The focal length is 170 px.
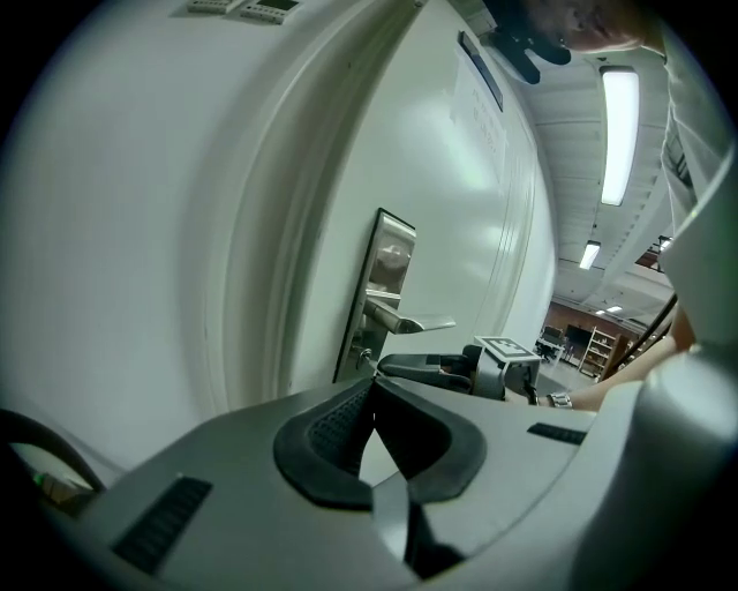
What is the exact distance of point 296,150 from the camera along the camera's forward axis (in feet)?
0.559

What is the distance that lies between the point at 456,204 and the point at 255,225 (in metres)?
0.327

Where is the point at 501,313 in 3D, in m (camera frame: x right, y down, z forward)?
(0.645, 0.096, 0.744)

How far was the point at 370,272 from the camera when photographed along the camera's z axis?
205 millimetres

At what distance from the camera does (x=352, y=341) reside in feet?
0.728

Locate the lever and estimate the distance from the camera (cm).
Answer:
(414, 323), 19.7 cm

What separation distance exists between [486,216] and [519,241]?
52.6 cm

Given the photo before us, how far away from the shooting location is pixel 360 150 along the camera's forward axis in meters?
0.160

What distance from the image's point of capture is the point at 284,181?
0.578 feet

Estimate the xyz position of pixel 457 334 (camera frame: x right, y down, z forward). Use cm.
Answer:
(24.3, 11.3, 45.5)

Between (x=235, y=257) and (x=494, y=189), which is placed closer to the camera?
(x=235, y=257)

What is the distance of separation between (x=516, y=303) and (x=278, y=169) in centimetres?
109.5

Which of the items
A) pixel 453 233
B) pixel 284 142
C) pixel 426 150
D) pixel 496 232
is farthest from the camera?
pixel 496 232

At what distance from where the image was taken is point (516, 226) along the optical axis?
597mm

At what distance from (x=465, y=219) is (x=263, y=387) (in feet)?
1.568

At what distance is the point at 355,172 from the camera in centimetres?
16.6

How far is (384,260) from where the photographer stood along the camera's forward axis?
0.212m

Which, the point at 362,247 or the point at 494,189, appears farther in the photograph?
the point at 494,189
